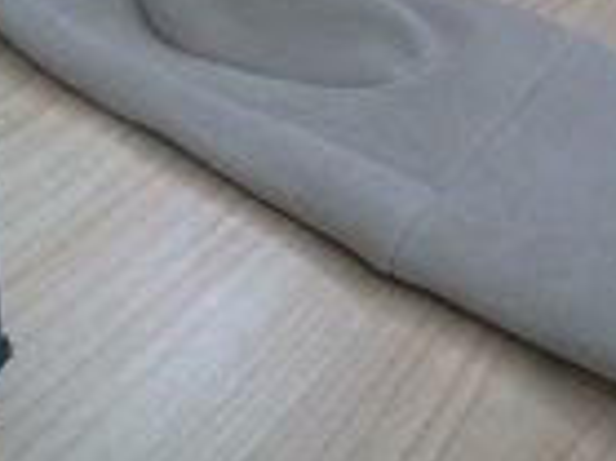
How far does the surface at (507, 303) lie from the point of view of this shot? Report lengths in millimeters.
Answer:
roughly 167 mm
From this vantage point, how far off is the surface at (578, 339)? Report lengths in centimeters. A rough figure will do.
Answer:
roughly 16 cm
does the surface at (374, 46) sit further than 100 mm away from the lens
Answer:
yes
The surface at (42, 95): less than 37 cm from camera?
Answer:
yes
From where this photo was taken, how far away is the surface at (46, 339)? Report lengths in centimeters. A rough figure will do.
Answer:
roughly 16 cm
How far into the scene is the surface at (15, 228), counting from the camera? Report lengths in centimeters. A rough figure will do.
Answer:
roughly 17 cm
